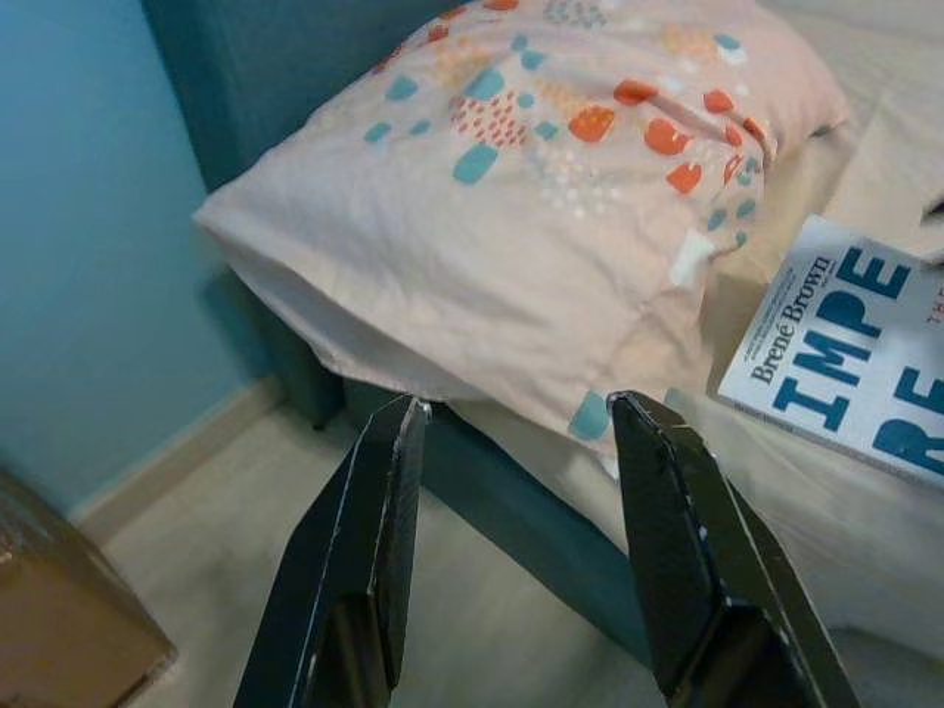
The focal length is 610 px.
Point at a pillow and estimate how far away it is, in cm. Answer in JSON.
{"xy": [533, 177], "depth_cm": 41.3}
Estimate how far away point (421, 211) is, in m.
0.415
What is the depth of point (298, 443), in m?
0.867
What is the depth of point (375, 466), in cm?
8.5
